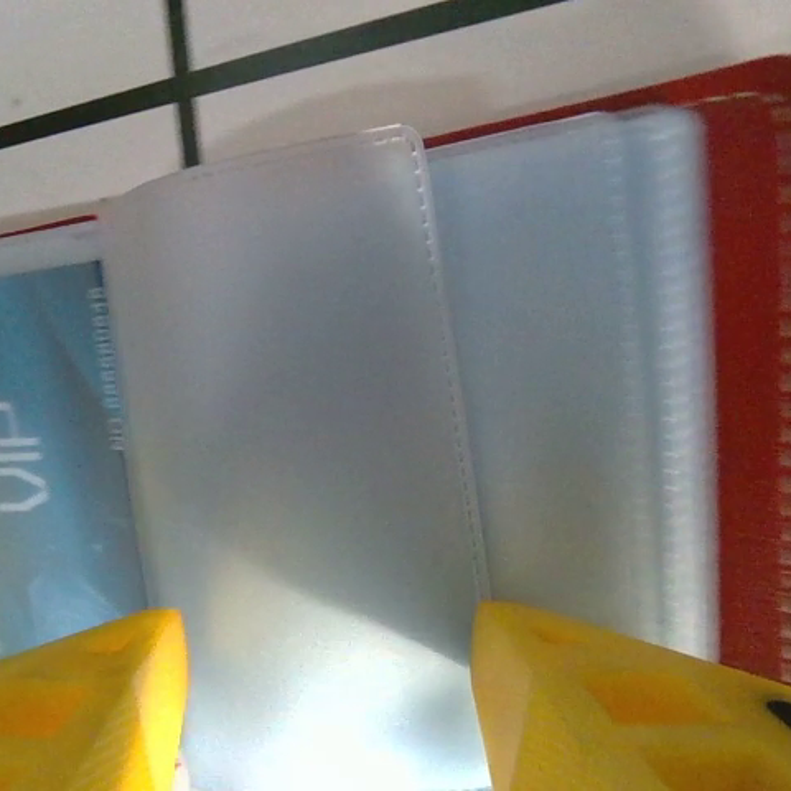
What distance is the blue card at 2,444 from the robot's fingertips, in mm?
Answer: 68
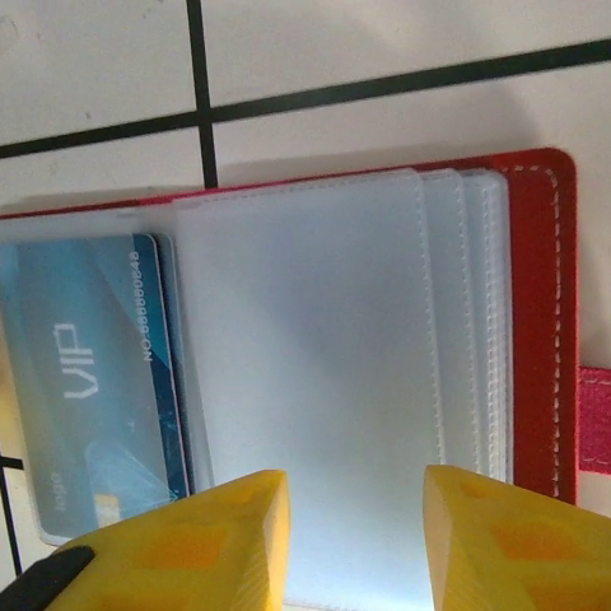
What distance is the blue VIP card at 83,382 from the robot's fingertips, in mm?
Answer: 81
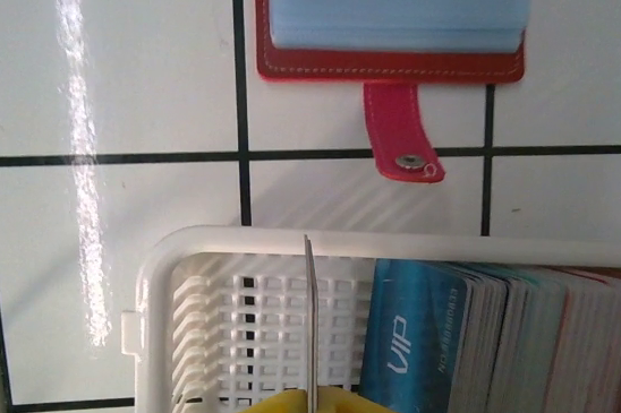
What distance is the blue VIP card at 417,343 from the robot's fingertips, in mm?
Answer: 67
